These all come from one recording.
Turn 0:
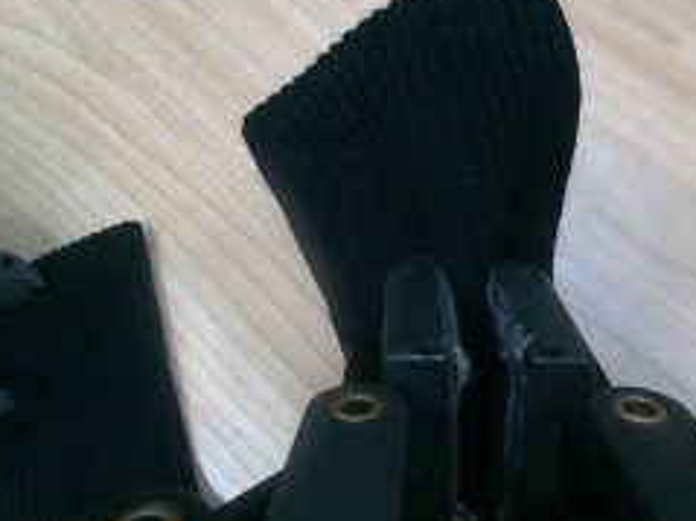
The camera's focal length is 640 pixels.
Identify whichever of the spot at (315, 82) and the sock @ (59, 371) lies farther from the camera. The sock @ (59, 371).
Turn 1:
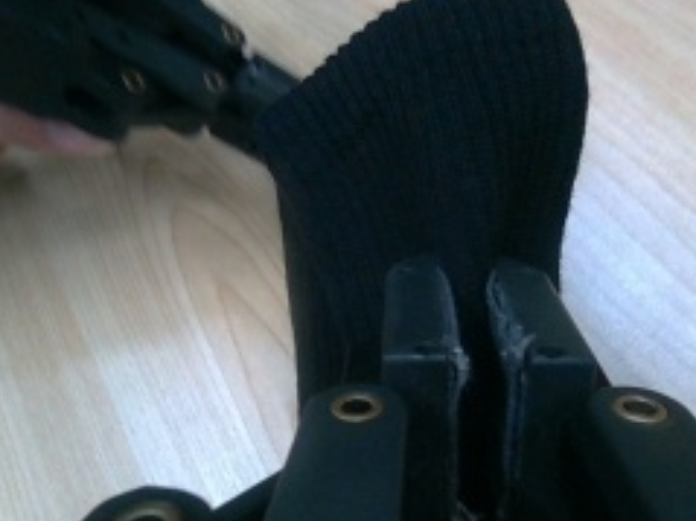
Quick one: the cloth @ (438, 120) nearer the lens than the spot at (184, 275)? Yes.
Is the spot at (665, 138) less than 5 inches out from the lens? No.
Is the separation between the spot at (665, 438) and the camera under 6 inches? Yes.
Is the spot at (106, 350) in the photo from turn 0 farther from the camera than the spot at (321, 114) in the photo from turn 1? Yes.
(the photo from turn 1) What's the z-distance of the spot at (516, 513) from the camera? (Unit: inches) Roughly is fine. ~3 inches.
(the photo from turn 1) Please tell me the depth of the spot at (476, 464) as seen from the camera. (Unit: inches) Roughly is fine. ~3 inches.
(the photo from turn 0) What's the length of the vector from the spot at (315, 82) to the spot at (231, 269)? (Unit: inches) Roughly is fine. ~4 inches.
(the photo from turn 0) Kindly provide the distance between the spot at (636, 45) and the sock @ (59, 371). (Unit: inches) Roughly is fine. ~9 inches.
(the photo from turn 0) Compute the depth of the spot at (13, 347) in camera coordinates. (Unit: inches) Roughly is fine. ~8 inches.
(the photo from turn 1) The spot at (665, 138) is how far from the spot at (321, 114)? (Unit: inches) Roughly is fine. ~5 inches.
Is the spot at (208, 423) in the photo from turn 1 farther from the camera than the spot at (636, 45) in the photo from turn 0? No.
